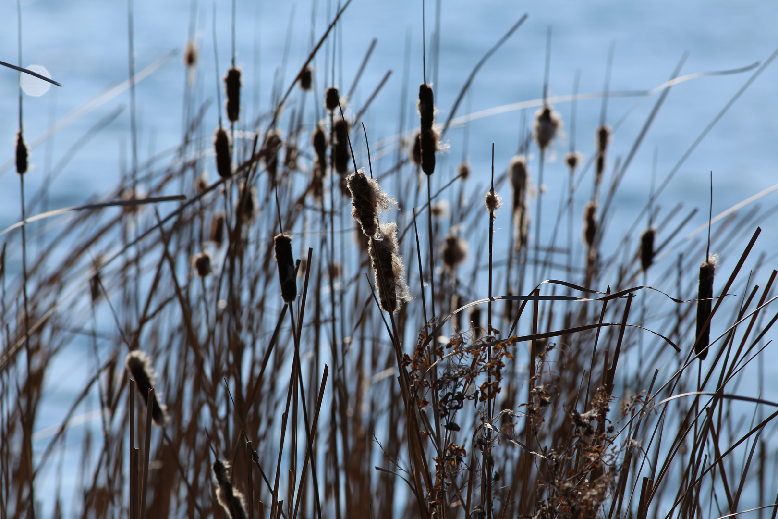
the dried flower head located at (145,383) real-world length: 0.1 m
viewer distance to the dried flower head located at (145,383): 1.5 m
